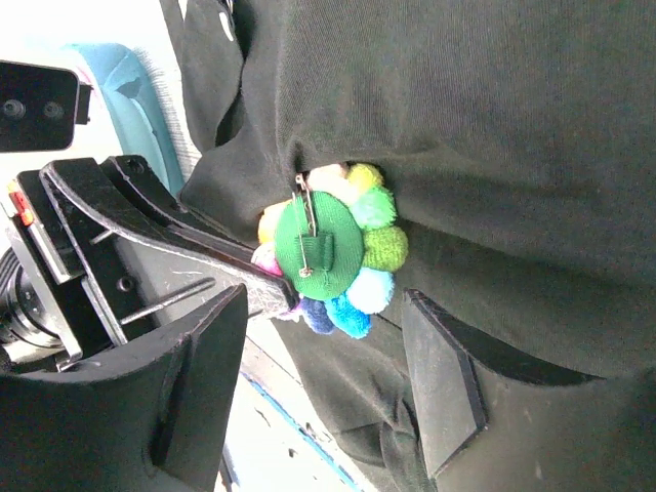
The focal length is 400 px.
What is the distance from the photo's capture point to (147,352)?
0.268 ft

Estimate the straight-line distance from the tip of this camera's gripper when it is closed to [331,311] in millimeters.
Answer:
11

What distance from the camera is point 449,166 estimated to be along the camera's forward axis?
0.132 m

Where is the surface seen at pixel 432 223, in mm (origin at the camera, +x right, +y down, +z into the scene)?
(37, -8, 144)

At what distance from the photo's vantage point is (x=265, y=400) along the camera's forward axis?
38.6 cm

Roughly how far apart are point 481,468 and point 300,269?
0.100m

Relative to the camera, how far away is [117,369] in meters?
0.068

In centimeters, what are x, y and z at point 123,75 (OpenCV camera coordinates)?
(-18.1, -15.0, 35.0)

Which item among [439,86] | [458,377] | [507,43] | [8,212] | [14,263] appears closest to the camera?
[458,377]

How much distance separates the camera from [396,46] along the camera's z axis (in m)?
0.129

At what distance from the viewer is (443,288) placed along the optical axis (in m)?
0.153

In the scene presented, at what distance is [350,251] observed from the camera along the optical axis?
0.149 m

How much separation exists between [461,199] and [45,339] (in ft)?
0.737

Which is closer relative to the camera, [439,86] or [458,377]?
[458,377]

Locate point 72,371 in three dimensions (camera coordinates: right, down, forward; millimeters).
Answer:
(-43, 21, 67)

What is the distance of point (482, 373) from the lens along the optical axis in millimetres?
69

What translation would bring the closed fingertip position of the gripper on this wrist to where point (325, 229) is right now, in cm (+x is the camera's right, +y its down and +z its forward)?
(0.1, -2.4, 0.5)

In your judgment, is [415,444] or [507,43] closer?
[507,43]

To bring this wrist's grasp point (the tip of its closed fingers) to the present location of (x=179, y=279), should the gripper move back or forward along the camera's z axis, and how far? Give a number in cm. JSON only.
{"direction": "forward", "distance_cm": 3.3}

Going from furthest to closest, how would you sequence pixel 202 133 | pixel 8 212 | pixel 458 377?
pixel 202 133 → pixel 8 212 → pixel 458 377

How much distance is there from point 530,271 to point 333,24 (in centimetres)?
10.1

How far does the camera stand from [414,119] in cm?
13.5

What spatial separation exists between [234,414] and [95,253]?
0.405m

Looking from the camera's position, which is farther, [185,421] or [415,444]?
[415,444]

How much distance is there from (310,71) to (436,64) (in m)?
0.042

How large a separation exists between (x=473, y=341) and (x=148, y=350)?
7.0cm

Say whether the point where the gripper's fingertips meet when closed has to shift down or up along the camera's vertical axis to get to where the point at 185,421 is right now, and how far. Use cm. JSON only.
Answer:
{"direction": "down", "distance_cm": 2.0}
